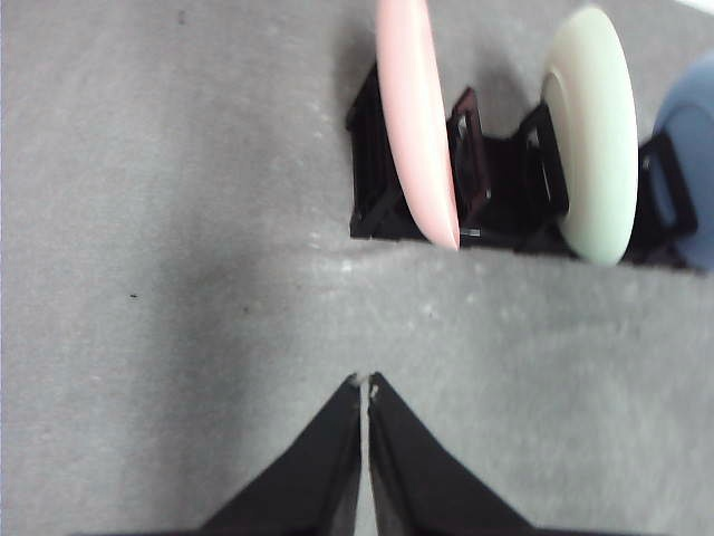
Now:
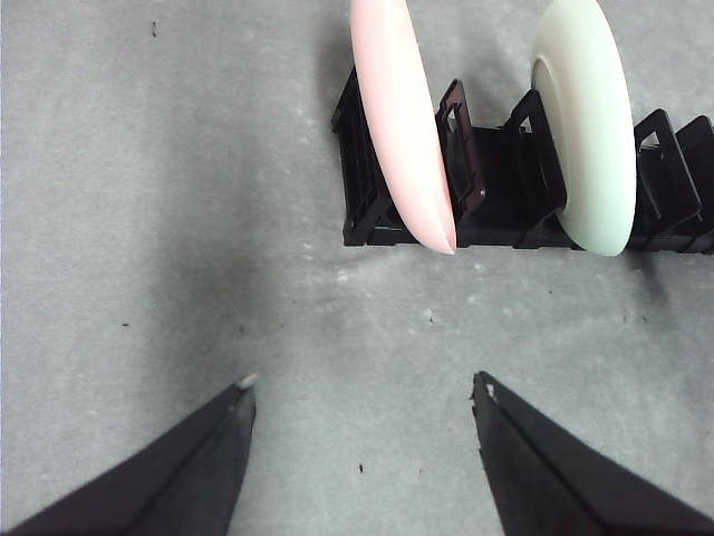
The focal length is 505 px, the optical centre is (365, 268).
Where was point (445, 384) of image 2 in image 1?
[440, 378]
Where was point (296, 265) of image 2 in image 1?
[302, 252]
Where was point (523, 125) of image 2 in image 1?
[531, 138]
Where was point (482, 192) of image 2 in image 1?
[487, 197]
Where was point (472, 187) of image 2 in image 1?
[478, 191]
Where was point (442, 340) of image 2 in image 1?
[440, 335]
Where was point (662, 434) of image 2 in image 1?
[648, 444]
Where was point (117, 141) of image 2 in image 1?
[138, 120]
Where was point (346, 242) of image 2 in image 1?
[352, 234]
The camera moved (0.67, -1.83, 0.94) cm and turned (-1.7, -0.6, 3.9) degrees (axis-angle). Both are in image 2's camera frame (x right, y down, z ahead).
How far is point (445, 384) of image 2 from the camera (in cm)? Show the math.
Match in image 1: (440, 378)
Lens distortion: small
With the camera's turn undone = (440, 378) rotated by (1.7, 0.6, -3.9) degrees = (452, 357)
Shift in y = 357 - 384 = -27 px
Pixels from centre = 357 - 268 = 89 px
Depth = (focal length * move down - pixels from centre * move ahead) / shift = (505 * (-1.83) - 89 * 0.94) / (-27) = (-924.15 - 83.66) / (-27) = -1007.81 / (-27) = 37.3 cm
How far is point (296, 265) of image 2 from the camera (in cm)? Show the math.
Match in image 1: (302, 252)
Lens distortion: small
With the camera's turn undone = (302, 252) rotated by (1.7, 0.6, -3.9) degrees = (306, 241)
Shift in y = 241 - 265 = -24 px
Pixels from centre = 241 - 268 = -27 px
Depth = (focal length * move down - pixels from centre * move ahead) / shift = (505 * (-1.83) - (-27) * 0.94) / (-24) = (-924.15 - (-25.38)) / (-24) = -898.77 / (-24) = 37.4 cm
